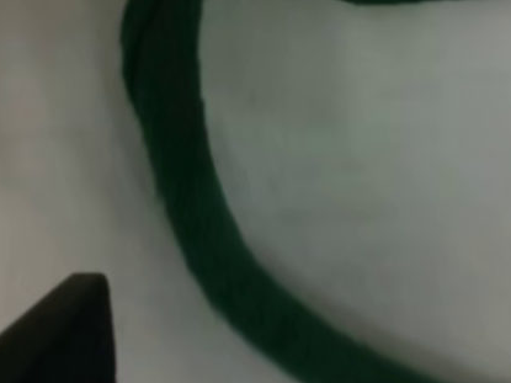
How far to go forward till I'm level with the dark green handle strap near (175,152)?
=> 95 mm
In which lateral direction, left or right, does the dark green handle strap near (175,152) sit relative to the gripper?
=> left
